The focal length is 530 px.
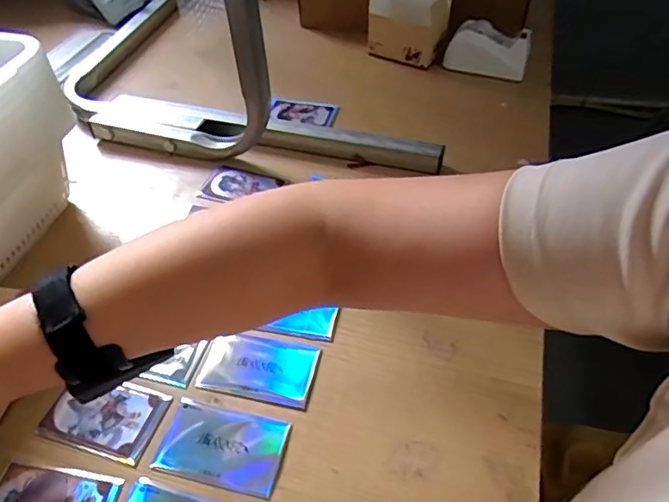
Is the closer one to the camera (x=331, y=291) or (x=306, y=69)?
(x=331, y=291)

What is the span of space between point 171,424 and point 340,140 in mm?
382

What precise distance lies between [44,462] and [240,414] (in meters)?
0.15

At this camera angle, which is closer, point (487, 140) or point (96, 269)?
point (96, 269)

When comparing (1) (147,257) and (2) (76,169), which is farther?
(2) (76,169)

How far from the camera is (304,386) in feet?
1.43

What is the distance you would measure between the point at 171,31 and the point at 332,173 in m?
0.42

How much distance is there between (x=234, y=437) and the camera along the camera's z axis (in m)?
0.40

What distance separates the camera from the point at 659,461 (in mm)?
233

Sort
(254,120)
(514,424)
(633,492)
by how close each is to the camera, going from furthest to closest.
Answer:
(254,120) > (514,424) > (633,492)

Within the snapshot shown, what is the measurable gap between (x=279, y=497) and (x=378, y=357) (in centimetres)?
14.2

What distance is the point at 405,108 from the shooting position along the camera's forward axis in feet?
2.43

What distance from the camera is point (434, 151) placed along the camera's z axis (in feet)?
2.02

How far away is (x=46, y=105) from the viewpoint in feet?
1.68

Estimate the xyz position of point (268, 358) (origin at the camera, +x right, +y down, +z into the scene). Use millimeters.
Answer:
(-58, 93, 450)

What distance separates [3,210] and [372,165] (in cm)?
39.3

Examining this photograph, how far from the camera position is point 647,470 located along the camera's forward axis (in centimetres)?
23.9

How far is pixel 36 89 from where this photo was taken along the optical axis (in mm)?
490

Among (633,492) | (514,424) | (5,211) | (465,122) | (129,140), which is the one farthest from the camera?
(465,122)

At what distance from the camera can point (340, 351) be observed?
1.501 ft

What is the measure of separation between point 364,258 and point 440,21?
1.990 ft

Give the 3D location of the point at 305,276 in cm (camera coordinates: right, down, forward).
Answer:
(-1.7, 1.4, 28.8)

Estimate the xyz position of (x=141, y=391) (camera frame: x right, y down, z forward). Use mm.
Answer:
(-161, 117, 428)
